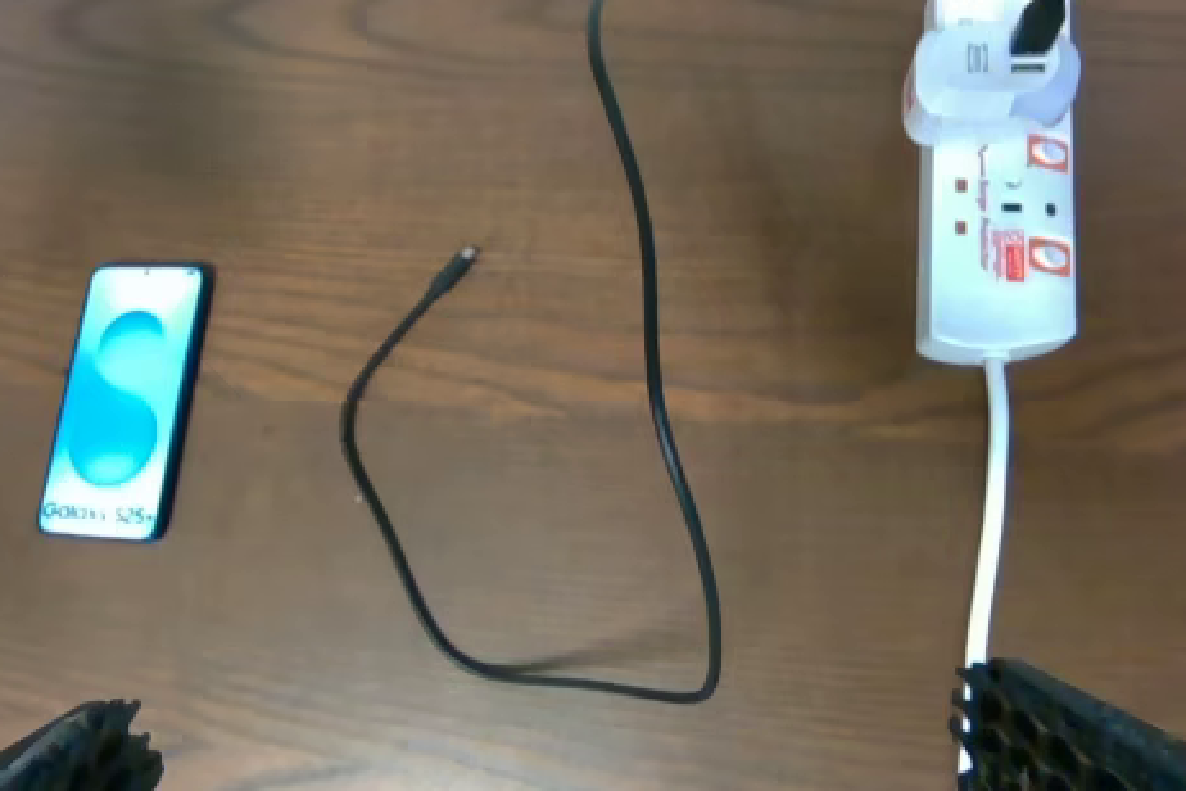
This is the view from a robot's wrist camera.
**If the charger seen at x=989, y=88 had been mistakenly moved to exactly where the phone is, which way would it need to go back in the image, right or left?
a: left
b: right**
b: right

**If the charger rolls and bumps the phone, does the phone get pushed right or left as the camera sees it?
a: right
b: left**
b: left

